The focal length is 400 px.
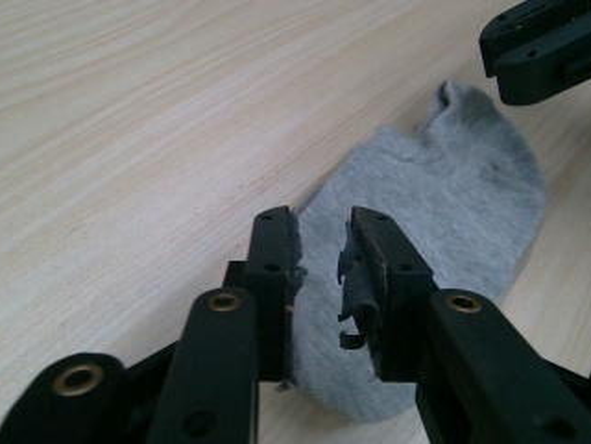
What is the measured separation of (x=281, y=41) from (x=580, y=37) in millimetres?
149

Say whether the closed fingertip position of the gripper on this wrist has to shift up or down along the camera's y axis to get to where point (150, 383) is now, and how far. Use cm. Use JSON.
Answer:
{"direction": "down", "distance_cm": 1.9}

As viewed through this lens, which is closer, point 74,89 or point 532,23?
point 532,23

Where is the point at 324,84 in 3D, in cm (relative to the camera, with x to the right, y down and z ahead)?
(1.6, -7.6, 22.2)

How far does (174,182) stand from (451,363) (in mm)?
137

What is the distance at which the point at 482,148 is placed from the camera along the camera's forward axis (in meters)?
0.201

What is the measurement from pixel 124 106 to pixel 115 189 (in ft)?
0.158

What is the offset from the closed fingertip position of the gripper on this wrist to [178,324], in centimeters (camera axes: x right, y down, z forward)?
(-4.8, 2.9, 2.6)

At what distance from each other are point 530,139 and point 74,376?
250mm

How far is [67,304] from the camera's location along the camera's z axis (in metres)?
0.136

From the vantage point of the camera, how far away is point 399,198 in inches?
7.16

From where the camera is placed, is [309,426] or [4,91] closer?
[309,426]

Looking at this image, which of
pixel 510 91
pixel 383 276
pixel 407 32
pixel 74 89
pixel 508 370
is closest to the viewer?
pixel 508 370

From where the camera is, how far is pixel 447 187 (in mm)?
189

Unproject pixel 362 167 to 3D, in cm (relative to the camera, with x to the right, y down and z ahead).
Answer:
(3.1, -2.5, 18.6)

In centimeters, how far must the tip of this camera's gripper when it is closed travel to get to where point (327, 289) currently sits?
4.0

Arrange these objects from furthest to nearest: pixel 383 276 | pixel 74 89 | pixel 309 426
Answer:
pixel 74 89, pixel 309 426, pixel 383 276

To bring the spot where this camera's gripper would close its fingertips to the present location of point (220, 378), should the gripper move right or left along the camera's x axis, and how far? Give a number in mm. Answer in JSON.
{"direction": "left", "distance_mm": 17}

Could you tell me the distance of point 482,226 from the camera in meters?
0.181

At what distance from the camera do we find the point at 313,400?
13.5cm

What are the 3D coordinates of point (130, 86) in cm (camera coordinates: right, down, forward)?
(-8.1, -6.7, 19.5)

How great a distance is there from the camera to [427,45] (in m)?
0.261

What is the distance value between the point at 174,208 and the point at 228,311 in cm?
10.5

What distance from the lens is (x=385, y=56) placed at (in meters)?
0.246

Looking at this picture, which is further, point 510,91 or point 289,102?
point 289,102

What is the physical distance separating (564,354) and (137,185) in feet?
0.614

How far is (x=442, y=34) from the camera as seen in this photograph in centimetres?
27.2
